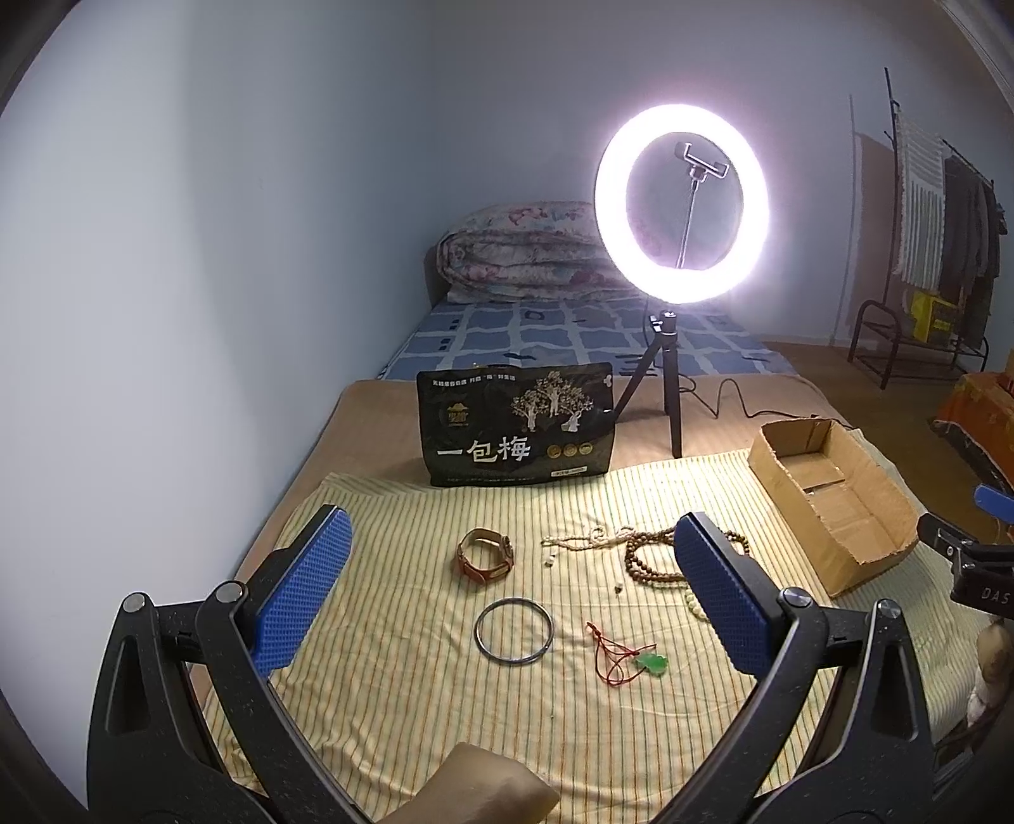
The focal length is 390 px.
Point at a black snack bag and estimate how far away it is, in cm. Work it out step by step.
Pixel: (491, 424)
Edges: (420, 428), (614, 420)
Size in pixels = √((614 − 420)² + (428 − 420)²) = 194 px
Physical size ≈ 23.5 cm
Depth = focal length × physical size ÷ size in pixels = 390 × 23.5 ÷ 194 = 47.2 cm
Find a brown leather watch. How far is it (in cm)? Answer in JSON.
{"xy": [501, 542], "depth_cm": 39.3}
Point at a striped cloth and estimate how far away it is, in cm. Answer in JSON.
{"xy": [388, 682], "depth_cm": 26.2}
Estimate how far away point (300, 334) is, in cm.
54.2
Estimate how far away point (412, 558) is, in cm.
38.6
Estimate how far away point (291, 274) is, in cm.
50.7
